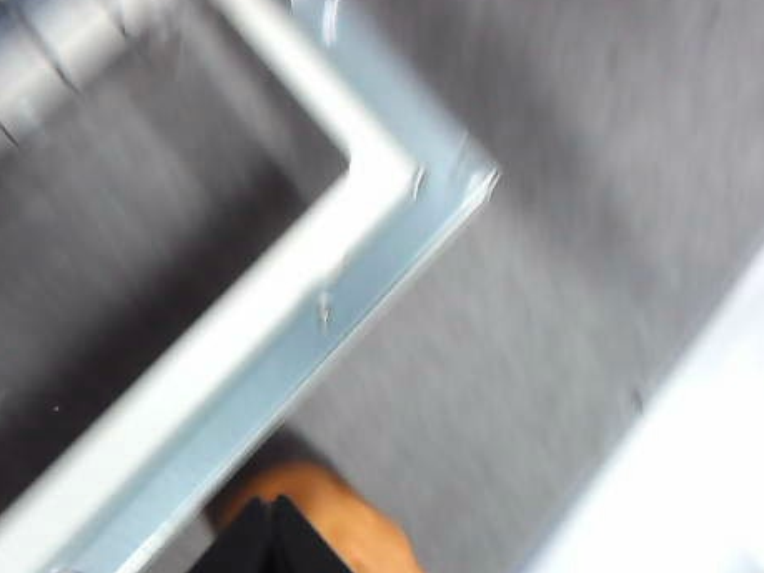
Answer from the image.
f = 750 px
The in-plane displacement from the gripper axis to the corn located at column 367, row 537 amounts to 3.5 centimetres right and 9.7 centimetres down.
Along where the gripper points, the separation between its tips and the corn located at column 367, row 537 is 13.1 centimetres.
